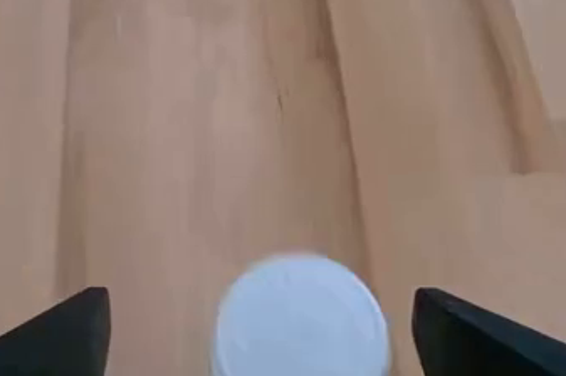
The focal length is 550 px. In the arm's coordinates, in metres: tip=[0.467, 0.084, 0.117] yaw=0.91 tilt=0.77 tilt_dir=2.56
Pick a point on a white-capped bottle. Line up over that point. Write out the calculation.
White-capped bottle: at (299, 348)
Going straight down, the gripper lands at: (266, 335)
Error right in the picture ≈ 0.007 m
Error up in the picture ≈ -0.003 m
Picture right, in the arm's axes = (cos(yaw), sin(yaw)) = (cos(0.91), sin(0.91)) = (0.614, 0.790)
Picture up, in the arm's axes = (-sin(yaw), cos(yaw)) = (-0.790, 0.614)
Move = error right * picture right + error up * picture up = 0.007 * (0.614, 0.790) + (-0.003) * (-0.790, 0.614) = (0.007, 0.004) m
Target = tip + move = (0.467, 0.084) + (0.007, 0.004) = (0.474, 0.088) m
Distance to move = sqrt(0.007^2 + 0.004^2) = 0.008 m
Lined up before moving (within 0.02 m)? 0.008 < 0.02, so yes
